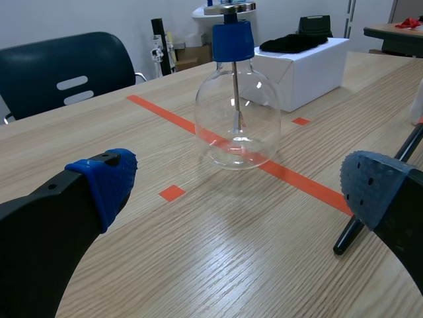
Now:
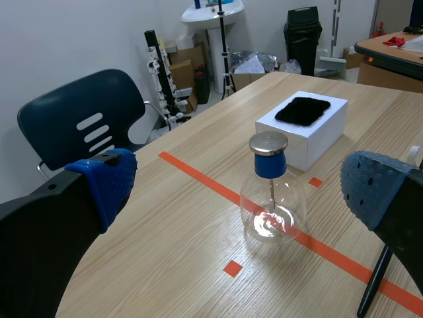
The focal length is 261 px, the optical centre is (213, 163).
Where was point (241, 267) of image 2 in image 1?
[184, 192]
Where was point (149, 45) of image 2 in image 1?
[155, 33]
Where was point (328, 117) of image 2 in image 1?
[322, 49]
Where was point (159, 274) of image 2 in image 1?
hidden
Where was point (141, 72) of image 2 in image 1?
[144, 61]
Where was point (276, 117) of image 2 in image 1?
[260, 47]
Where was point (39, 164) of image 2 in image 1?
[6, 116]
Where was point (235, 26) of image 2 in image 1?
hidden
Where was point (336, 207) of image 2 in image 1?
[321, 143]
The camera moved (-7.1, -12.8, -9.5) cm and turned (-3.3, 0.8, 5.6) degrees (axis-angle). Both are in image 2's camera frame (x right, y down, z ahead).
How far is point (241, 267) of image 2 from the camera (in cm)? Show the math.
Match in image 1: (184, 192)
Lens distortion: small
Corrected for the turn = (184, 192) rotated by (3.3, -0.8, -5.6) degrees = (183, 180)
Shift in y = 180 - 267 = -87 px
Pixels from centre = 180 - 163 = 17 px
Depth = (focal length * move down - pixels from centre * move ahead) / shift = (261 * (-12.8) - 17 * (-9.5)) / (-87) = (-3340.8 - (-161.5)) / (-87) = -3179.3 / (-87) = 36.5 cm
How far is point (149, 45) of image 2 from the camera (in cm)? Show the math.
Match in image 1: (155, 33)
Lens distortion: small
Corrected for the turn = (155, 33) rotated by (3.3, -0.8, -5.6) degrees = (136, 20)
Shift in y = 20 - 45 = -25 px
Pixels from centre = 20 - 163 = -143 px
Depth = (focal length * move down - pixels from centre * move ahead) / shift = (261 * (-12.8) - (-143) * (-9.5)) / (-25) = (-3340.8 - 1358.5) / (-25) = -4699.3 / (-25) = 188.0 cm
